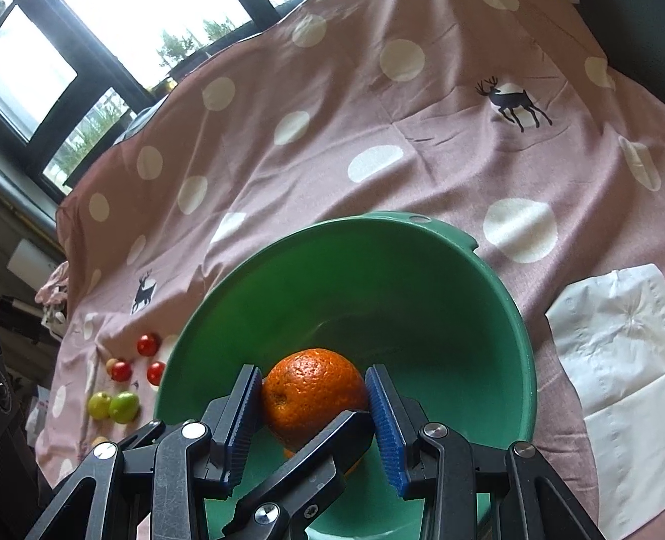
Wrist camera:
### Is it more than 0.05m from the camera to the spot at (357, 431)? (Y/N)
Y

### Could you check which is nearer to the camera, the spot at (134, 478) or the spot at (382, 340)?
the spot at (134, 478)

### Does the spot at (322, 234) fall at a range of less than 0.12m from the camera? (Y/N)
N

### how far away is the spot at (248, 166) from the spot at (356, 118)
0.177m

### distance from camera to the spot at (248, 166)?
0.446m

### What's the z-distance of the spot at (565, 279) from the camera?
0.167m

